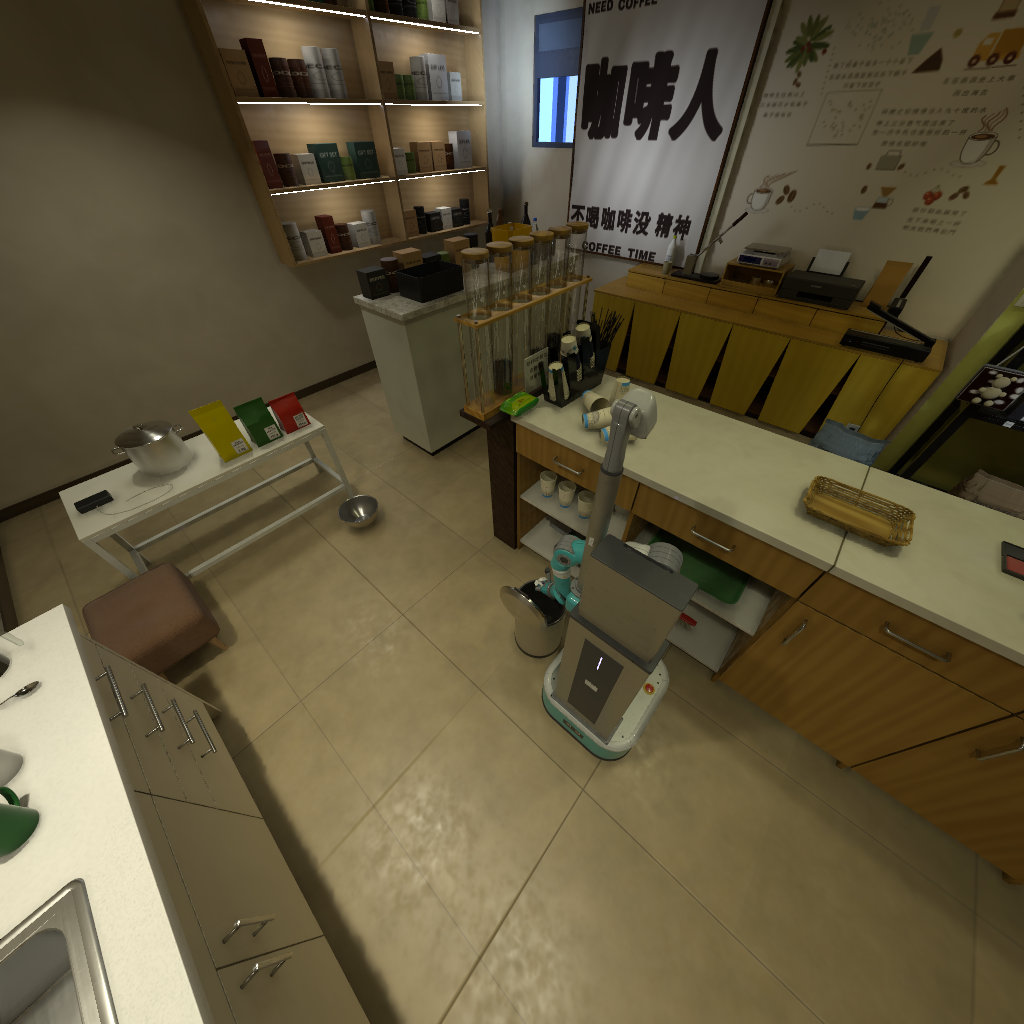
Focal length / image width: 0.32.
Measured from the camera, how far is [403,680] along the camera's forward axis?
185.4 cm

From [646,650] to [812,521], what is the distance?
2.469ft

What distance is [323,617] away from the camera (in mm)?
2095

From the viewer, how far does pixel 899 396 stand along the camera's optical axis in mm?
2657

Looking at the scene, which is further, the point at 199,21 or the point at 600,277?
the point at 600,277

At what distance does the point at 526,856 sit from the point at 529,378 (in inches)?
75.29

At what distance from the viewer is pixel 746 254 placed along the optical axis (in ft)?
9.892

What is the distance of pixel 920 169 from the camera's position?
8.010ft

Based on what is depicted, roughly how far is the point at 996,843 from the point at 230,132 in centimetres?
528.1

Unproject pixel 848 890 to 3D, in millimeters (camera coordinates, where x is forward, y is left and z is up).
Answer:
(1335, -1191, -1340)

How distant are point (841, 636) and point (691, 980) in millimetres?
1196

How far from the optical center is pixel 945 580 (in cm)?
105.2

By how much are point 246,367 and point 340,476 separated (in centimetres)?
168.3

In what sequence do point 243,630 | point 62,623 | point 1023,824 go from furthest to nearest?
point 243,630, point 1023,824, point 62,623

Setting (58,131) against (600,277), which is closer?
(58,131)

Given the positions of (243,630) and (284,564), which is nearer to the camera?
(243,630)

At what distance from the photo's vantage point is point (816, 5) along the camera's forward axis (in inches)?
93.14

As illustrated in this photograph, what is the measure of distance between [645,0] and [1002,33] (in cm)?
217.9

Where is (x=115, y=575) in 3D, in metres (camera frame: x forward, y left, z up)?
(2.307, 2.424, -0.388)

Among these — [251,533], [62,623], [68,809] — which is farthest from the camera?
[251,533]

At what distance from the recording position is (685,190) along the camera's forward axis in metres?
3.240

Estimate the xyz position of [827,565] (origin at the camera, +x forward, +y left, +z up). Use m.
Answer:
(1.104, -0.924, -0.157)

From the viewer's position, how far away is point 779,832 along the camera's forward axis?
4.742 ft
